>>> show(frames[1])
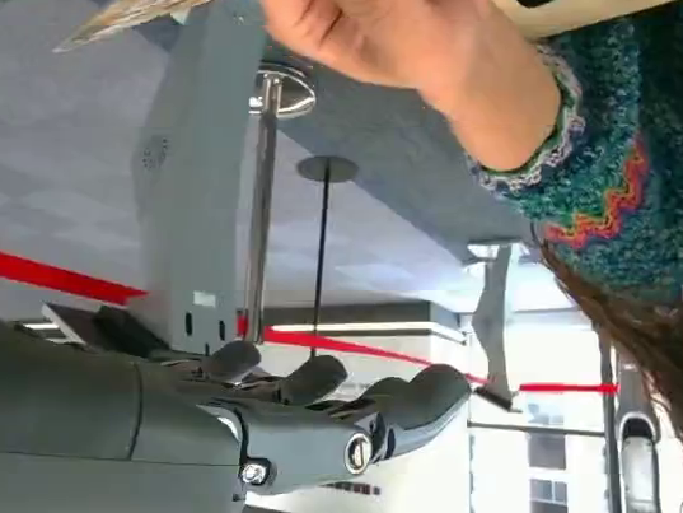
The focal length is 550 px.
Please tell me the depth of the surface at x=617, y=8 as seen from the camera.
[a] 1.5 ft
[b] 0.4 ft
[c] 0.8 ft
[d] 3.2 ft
[a] 1.5 ft
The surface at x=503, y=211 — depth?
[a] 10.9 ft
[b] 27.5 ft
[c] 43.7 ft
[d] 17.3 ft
[a] 10.9 ft
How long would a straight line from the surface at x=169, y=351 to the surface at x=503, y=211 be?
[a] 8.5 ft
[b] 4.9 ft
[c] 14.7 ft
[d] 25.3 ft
[a] 8.5 ft
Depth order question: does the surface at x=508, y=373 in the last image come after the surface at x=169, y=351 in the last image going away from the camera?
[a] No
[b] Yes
[b] Yes
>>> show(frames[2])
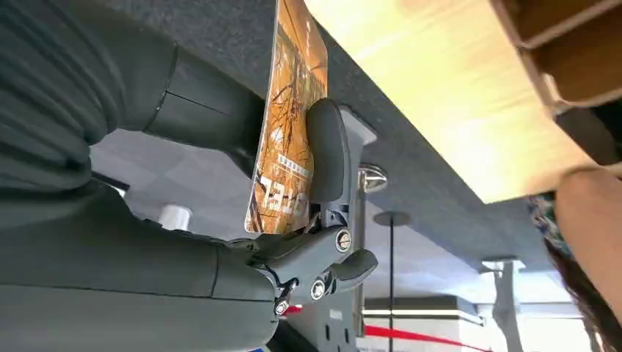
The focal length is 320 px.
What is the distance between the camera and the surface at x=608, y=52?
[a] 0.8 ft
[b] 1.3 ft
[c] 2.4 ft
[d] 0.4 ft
[d] 0.4 ft
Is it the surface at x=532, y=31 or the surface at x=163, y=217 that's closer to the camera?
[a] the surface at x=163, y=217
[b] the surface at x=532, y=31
[b] the surface at x=532, y=31
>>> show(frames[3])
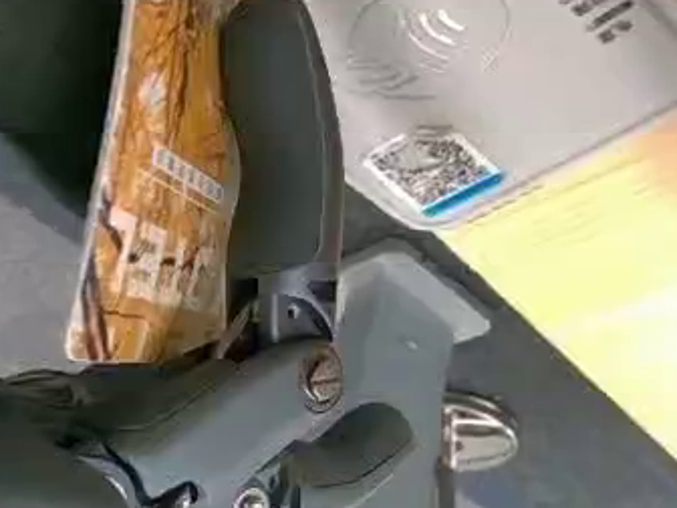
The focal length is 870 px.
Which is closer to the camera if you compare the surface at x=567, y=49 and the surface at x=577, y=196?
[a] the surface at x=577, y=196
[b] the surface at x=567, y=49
[b] the surface at x=567, y=49
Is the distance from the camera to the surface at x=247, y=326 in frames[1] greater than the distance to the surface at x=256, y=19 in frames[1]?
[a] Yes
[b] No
[a] Yes
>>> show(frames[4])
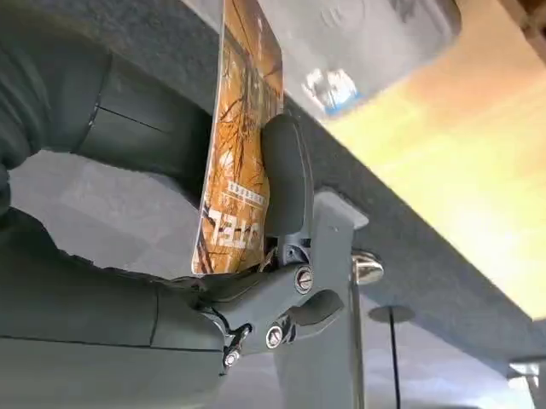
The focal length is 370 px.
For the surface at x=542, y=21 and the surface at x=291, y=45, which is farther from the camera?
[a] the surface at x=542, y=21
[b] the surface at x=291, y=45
[b] the surface at x=291, y=45
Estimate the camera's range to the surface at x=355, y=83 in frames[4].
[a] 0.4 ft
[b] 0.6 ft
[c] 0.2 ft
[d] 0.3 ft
[b] 0.6 ft
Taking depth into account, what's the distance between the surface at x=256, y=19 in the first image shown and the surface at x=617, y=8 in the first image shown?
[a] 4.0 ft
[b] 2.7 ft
[a] 4.0 ft
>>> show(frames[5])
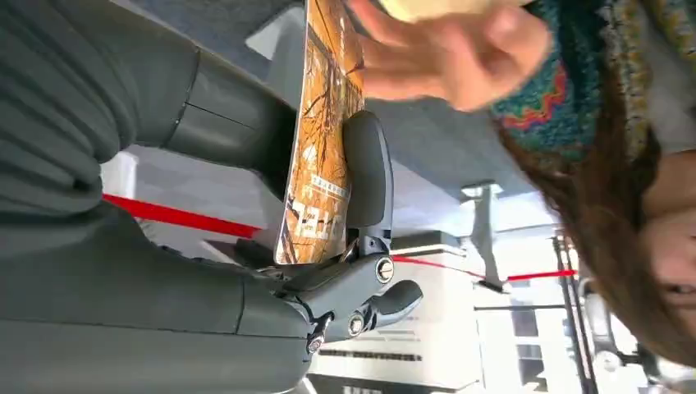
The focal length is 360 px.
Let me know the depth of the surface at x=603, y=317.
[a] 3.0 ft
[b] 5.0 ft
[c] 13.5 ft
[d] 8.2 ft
[b] 5.0 ft
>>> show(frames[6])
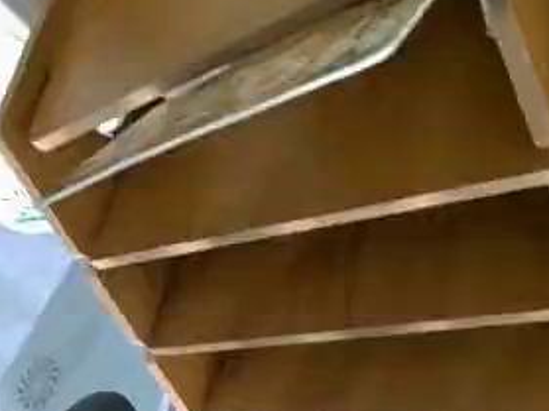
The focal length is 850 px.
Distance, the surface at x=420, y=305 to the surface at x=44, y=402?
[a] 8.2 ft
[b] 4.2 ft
[b] 4.2 ft
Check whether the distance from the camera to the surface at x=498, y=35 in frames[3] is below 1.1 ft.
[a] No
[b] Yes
[b] Yes
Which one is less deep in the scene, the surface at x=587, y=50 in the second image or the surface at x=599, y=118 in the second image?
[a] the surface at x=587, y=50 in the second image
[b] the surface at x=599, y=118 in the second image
[a] the surface at x=587, y=50 in the second image
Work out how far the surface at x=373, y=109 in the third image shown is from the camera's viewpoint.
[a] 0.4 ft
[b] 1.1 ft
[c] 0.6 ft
[c] 0.6 ft
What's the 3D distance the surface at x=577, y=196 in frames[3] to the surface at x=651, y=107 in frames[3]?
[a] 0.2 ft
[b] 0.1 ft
[a] 0.2 ft
